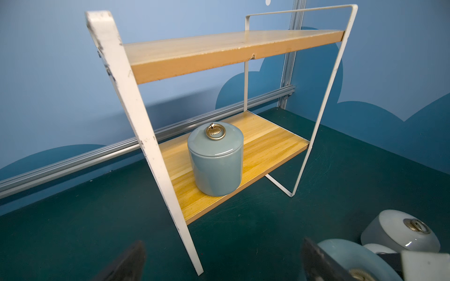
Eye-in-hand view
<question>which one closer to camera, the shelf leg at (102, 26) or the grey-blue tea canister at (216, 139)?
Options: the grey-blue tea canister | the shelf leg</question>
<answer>the shelf leg</answer>
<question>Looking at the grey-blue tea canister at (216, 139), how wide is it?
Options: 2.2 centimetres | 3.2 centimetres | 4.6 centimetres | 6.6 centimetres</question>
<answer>6.6 centimetres</answer>
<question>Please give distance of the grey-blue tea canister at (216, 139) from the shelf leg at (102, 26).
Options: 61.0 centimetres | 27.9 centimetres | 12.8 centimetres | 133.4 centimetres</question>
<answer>12.8 centimetres</answer>
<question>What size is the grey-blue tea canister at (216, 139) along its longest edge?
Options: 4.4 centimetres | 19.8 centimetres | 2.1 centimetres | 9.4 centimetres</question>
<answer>9.4 centimetres</answer>
